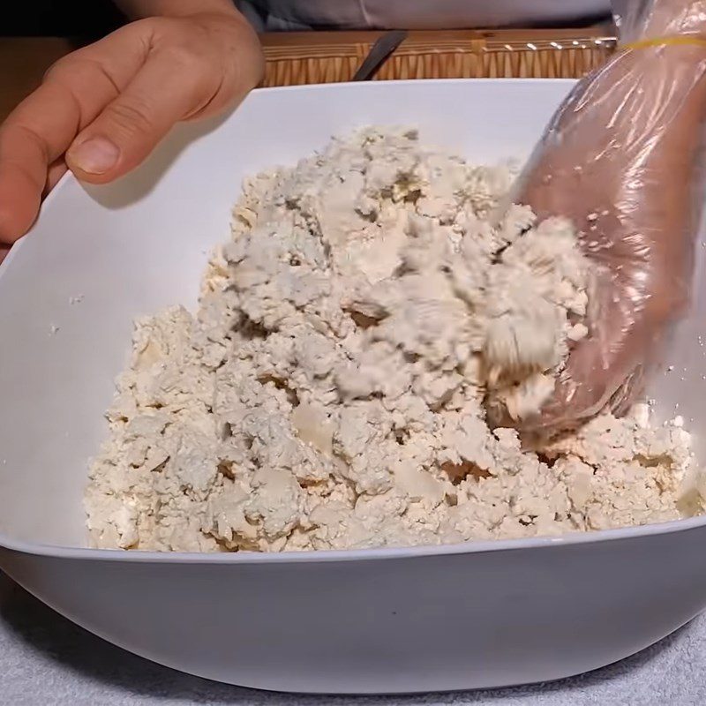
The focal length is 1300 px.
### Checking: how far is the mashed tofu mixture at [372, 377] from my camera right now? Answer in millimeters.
around 468mm

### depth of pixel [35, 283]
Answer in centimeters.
around 47.3cm

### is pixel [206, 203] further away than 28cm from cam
yes

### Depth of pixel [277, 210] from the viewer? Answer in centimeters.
around 53.2cm

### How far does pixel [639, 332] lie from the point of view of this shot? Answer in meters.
around 0.497m

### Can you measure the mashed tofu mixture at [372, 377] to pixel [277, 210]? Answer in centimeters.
around 10.0cm

